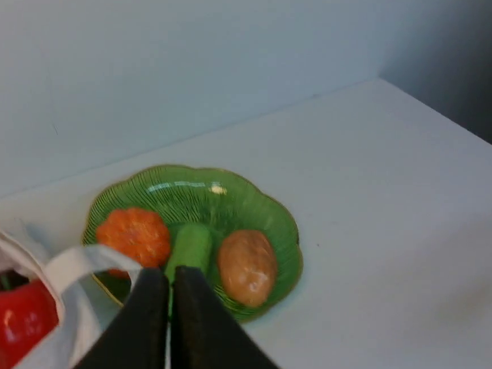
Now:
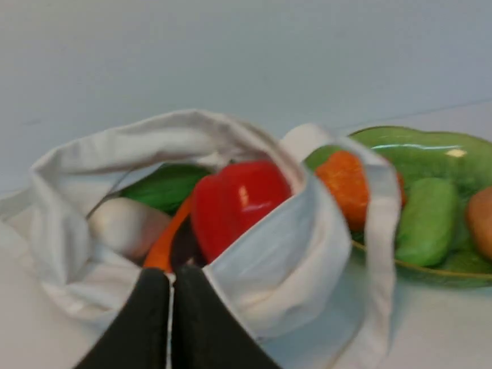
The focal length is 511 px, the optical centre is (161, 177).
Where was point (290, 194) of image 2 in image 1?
[53, 325]
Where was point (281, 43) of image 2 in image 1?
[61, 92]
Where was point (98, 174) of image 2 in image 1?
out of view
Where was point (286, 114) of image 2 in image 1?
[74, 150]
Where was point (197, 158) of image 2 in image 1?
out of view
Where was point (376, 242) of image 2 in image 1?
hidden
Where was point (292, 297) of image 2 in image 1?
out of view
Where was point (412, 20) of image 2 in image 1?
[181, 62]
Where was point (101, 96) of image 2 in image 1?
out of view
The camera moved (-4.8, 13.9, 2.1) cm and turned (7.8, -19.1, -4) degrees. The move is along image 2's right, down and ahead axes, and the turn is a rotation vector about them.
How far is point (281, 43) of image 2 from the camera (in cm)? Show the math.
Match in image 1: (61, 92)
Lens distortion: small
Without the rotation = (61, 92) rotated by (-7.8, 19.1, 4) degrees = (237, 163)
Parallax in y = 163 - 43 = 120 px
Pixels from centre = 163 - 177 = -14 px
Depth = (focal length · move down - pixels from centre · move ahead) / parallax = (511 · 13.9 - (-14) · 2.1) / 120 = (7102.9 - (-29.4)) / 120 = 7132.3 / 120 = 59.4 cm
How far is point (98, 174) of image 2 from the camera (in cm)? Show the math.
Match in image 1: out of view, so can't triangulate
Depth ≈ 41.1 cm
